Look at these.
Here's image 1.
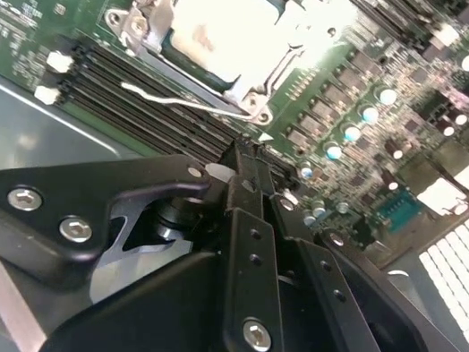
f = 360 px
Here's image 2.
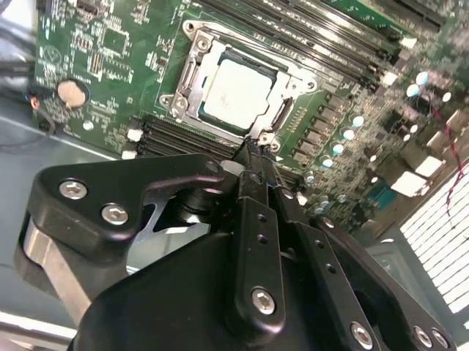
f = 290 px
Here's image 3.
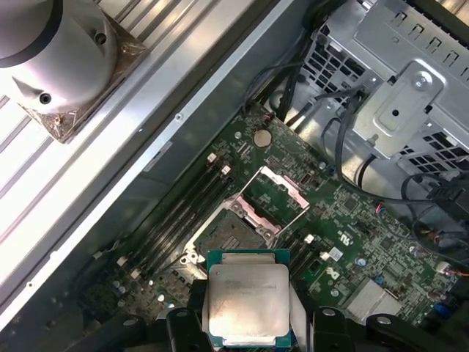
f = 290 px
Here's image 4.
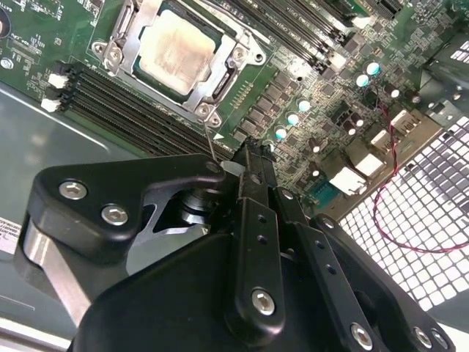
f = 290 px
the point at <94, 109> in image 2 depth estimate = 22.9 centimetres
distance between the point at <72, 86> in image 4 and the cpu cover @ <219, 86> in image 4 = 10.4 centimetres
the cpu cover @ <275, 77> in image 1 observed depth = 18.8 centimetres
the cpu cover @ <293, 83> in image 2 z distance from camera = 20.6 centimetres
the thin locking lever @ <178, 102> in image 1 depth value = 19.9 centimetres
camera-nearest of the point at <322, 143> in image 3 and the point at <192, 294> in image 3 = The point at <192, 294> in image 3
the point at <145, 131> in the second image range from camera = 22.5 centimetres
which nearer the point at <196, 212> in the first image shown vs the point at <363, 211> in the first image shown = The point at <196, 212> in the first image shown
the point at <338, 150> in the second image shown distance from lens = 23.0 centimetres
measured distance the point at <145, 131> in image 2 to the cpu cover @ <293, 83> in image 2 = 11.7 centimetres
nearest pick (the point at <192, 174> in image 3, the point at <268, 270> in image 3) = The point at <268, 270> in image 3
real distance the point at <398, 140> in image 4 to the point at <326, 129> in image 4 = 5.1 centimetres
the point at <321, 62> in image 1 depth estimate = 18.9 centimetres
